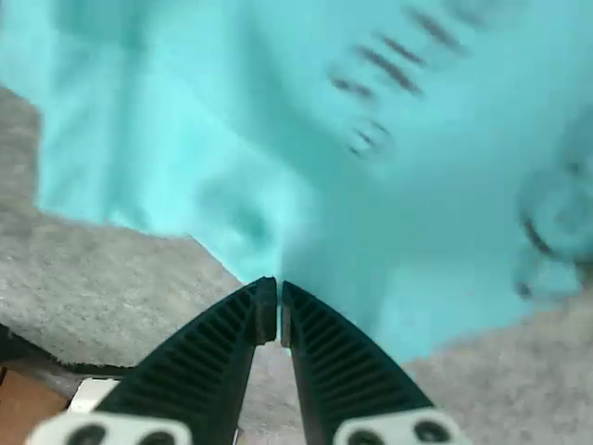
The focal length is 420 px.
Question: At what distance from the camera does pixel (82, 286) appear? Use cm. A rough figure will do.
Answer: 20 centimetres from the camera.

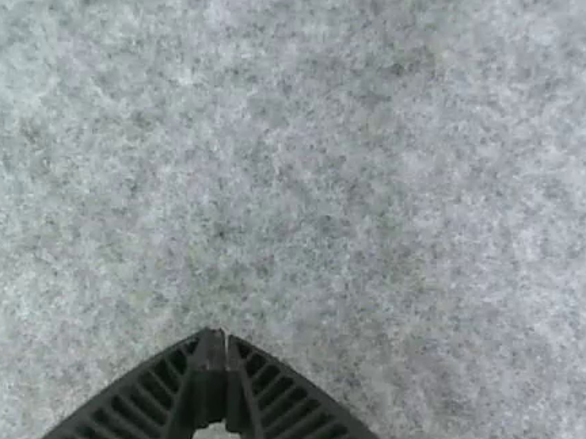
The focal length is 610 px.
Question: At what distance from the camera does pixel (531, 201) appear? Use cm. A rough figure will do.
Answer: 15 centimetres from the camera.

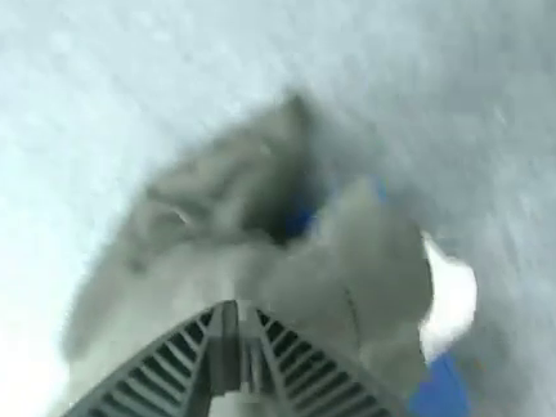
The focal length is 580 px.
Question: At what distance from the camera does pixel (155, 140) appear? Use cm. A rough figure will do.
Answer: 34 centimetres from the camera.

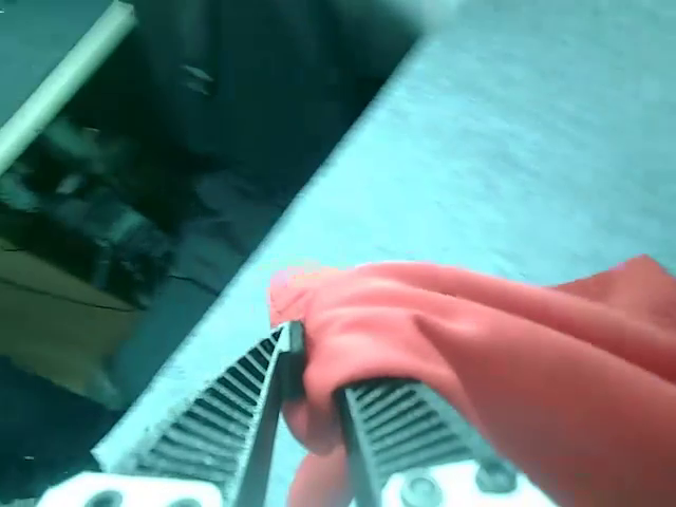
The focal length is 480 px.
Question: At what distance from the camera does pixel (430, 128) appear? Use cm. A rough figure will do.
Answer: 41 centimetres from the camera.

